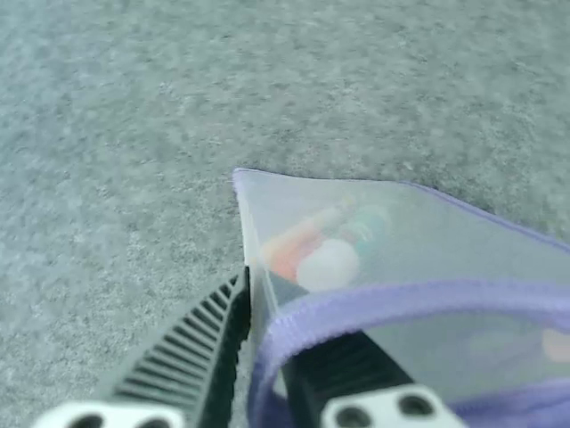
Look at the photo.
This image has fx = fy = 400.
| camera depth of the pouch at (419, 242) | 26.0cm |
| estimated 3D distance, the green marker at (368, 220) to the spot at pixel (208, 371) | 19.0cm |
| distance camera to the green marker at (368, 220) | 26.2cm |
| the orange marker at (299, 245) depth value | 25.7cm |
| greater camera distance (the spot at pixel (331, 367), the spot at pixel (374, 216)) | the spot at pixel (374, 216) |
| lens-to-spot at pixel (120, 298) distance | 27.1cm |
